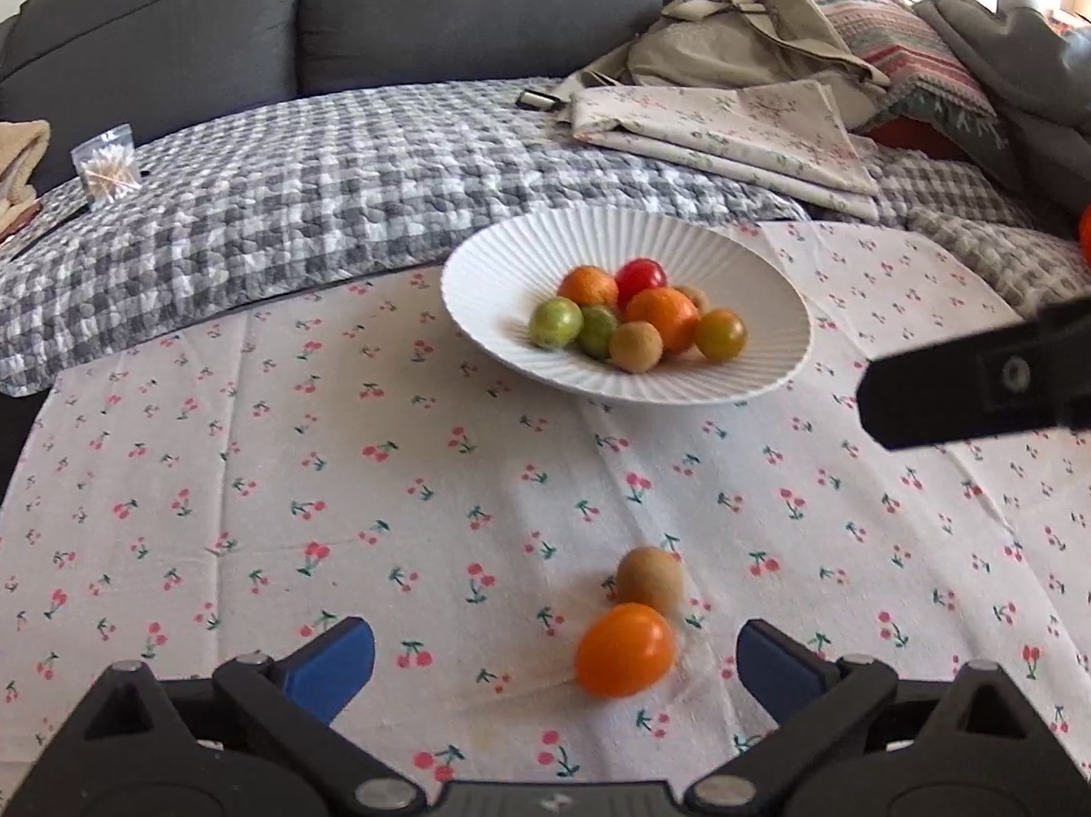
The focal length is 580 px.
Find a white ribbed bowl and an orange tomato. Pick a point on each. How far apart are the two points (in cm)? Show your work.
White ribbed bowl: at (512, 266), depth ≈ 34.8 cm
Orange tomato: at (629, 651), depth ≈ 19.3 cm
Gap in the image plane ≈ 20.4 cm
Depth gap = 34.8 - 19.3 = 15.5 cm
Distance = sqrt(gap in the image plane^2 + depth gap^2) = sqrt(20.4^2 + 15.5^2) = 25.6 cm
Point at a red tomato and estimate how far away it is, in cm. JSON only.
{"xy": [641, 273], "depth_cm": 33.0}
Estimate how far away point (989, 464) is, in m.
0.286
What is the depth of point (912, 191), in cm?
48.7
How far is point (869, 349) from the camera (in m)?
0.355
